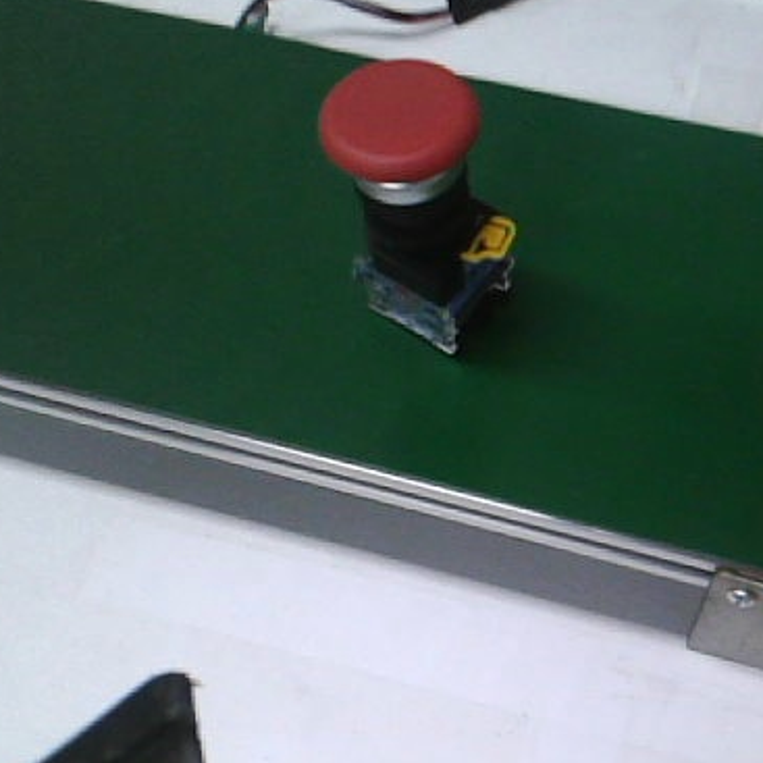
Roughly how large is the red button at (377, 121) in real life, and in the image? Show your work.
Actual span: about 3.6 cm
Opposite edges: (321, 121), (479, 121)
Span in pixels = 479 - 321 = 158 px
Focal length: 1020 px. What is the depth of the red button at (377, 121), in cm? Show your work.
Depth = focal length * actual span / span in pixels = 1020 * 3.6 / 158 = 23.2 cm
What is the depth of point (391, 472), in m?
0.280
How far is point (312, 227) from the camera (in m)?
0.317
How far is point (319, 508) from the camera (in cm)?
35.2
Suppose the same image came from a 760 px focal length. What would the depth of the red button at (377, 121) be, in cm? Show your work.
Depth = focal length * actual span / span in pixels = 760 * 3.6 / 158 = 17.3 cm
